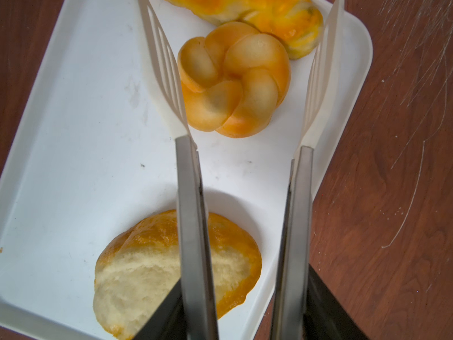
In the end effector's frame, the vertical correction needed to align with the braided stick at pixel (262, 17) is 119 mm up.
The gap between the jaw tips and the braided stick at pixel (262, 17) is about 173 mm.
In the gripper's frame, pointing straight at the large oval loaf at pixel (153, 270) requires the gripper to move down.
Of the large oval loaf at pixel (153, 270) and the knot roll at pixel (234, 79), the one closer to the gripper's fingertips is the large oval loaf.
